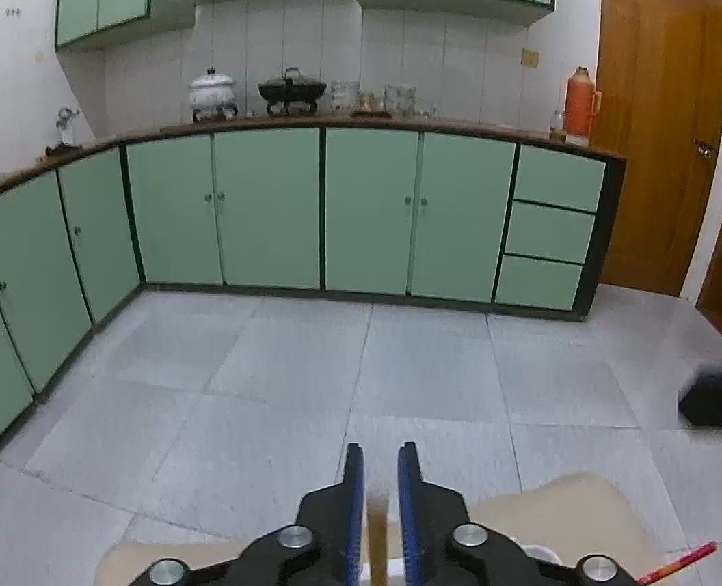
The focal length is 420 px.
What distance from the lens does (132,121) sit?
6.723ft

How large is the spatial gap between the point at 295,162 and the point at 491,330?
3.384 ft

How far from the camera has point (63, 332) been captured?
1307 millimetres

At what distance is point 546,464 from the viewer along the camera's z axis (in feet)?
3.338

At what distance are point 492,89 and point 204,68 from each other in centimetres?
146.6

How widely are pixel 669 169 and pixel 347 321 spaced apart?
6.318ft

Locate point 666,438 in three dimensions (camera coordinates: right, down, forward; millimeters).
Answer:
(1027, 455, 1068)

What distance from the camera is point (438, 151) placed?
1478 mm

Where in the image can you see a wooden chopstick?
(377, 578)

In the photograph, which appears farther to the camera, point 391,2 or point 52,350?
point 391,2

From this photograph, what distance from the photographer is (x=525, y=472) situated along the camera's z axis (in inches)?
39.26

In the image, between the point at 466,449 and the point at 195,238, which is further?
the point at 195,238

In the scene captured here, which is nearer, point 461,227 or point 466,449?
point 466,449

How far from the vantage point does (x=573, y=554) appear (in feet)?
1.032

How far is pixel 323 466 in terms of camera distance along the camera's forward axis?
3.376ft

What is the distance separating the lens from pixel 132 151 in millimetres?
1601

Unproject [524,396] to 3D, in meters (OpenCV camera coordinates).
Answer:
(0.541, 0.335, 1.284)

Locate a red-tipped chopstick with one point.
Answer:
[678, 563]

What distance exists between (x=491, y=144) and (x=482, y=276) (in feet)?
1.796
